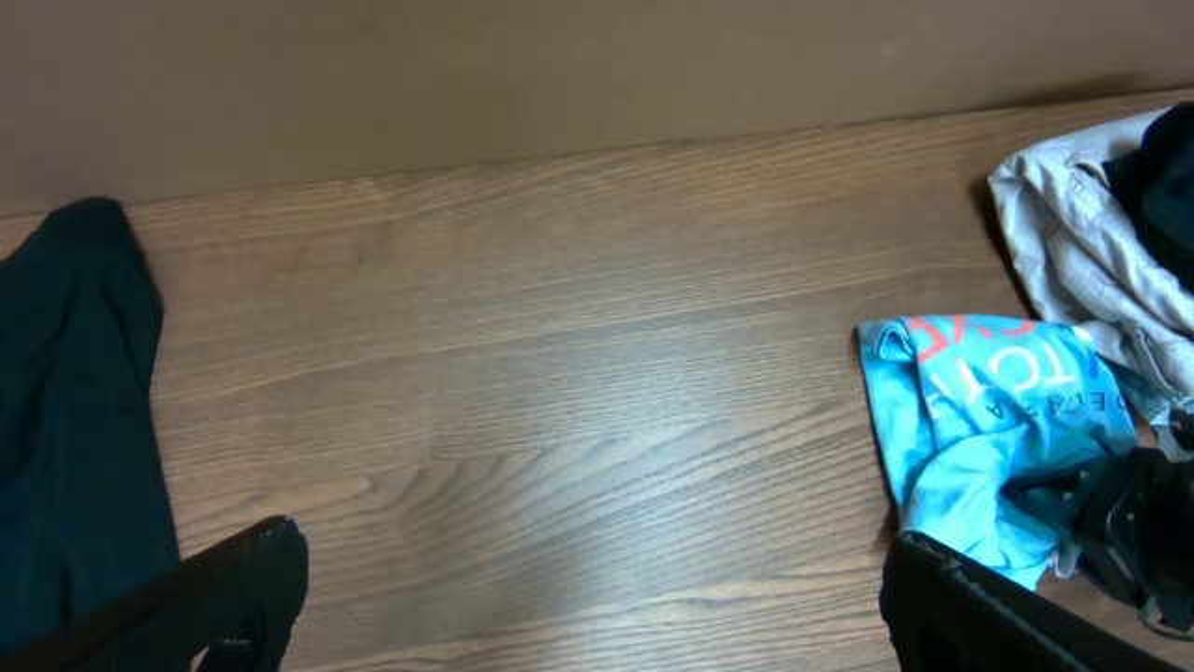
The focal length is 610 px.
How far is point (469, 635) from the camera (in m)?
0.43
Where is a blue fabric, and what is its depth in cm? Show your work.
Pixel: (997, 402)
Opposite edges: (886, 468), (1131, 421)
Apparent span = sqrt((1131 - 886)^2 + (468 - 421)^2) = 249 px
Real span: about 19.4 cm
Depth = focal length * real span / apparent span = 610 * 19.4 / 249 = 47.5 cm
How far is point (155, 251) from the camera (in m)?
0.49
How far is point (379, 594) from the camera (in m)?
0.43
